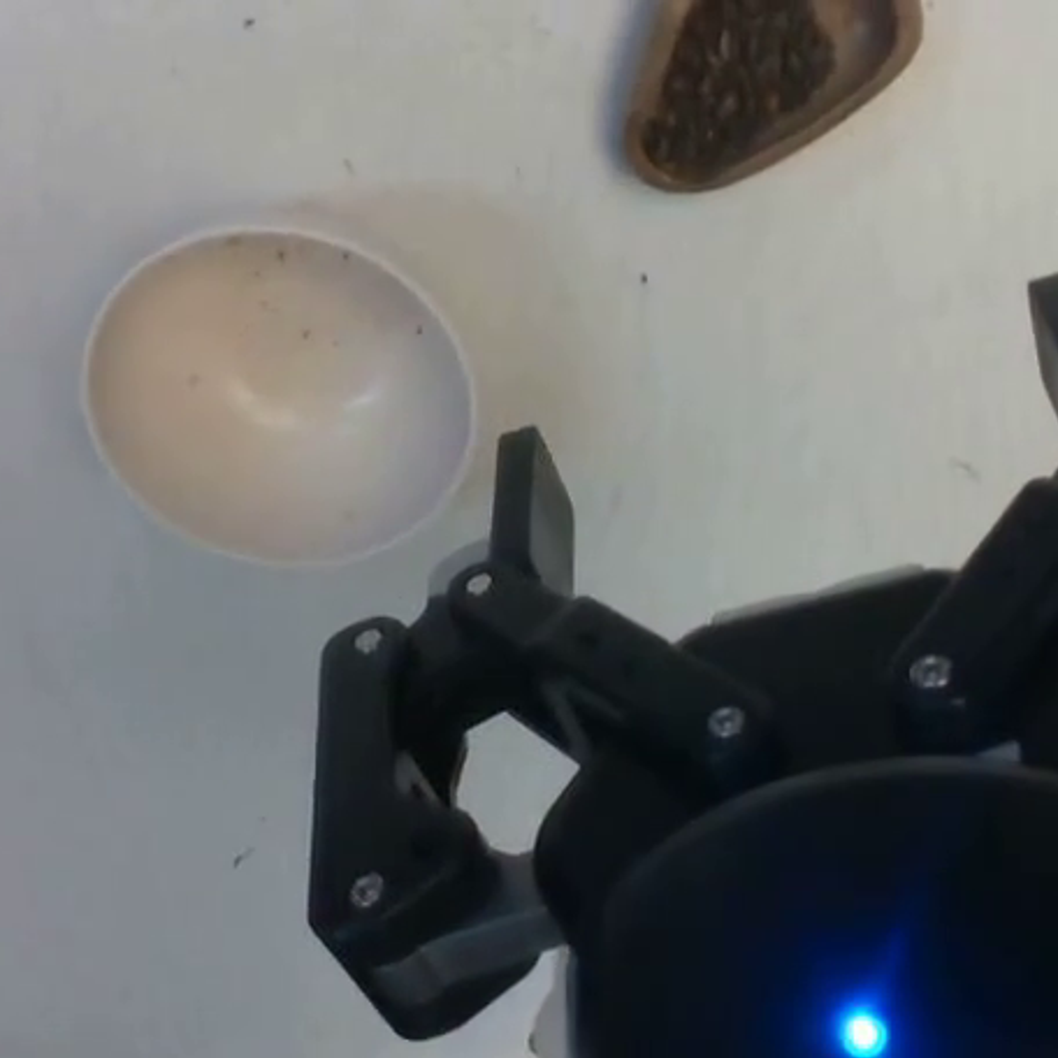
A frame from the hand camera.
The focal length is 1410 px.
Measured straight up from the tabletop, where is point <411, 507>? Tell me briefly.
Measured up from the tabletop, point <411, 507> is at 4.8cm.
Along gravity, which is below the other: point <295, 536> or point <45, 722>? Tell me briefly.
Of point <295, 536> and point <45, 722>, point <45, 722> is lower.
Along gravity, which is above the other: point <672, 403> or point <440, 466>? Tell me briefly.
The one that's higher is point <440, 466>.
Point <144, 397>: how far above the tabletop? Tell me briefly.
Measured up from the tabletop, point <144, 397> is at 2.9cm.
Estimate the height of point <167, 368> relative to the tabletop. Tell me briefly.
Point <167, 368> is 1.6cm above the tabletop.
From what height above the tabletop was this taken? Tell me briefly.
The lens's height over the tabletop is 44.3cm.
